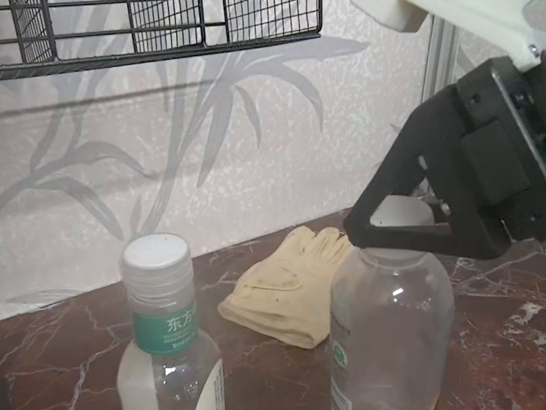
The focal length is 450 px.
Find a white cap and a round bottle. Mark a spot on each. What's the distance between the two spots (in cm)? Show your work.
White cap: pixel (157, 273), depth: about 24.9 cm
Round bottle: pixel (393, 290), depth: about 25.3 cm
Gap across the image: about 13.2 cm
Depth gap = 25.3 - 24.9 = 0.4 cm
Straight-line distance = sqrt(gap across the image^2 + depth gap^2) = sqrt(13.2^2 + 0.4^2) = 13.2 cm
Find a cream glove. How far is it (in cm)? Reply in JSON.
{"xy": [277, 300], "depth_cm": 55.9}
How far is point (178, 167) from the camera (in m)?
0.655
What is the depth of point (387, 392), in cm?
28.0
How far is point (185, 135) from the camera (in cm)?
64.4
